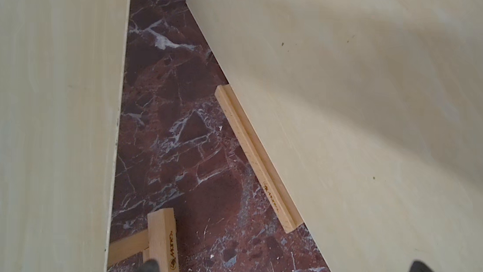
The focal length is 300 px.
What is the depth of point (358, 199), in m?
0.268
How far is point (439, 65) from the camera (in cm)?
18.2
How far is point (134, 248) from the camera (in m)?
0.315
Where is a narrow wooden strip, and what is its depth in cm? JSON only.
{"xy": [256, 159], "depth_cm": 36.1}
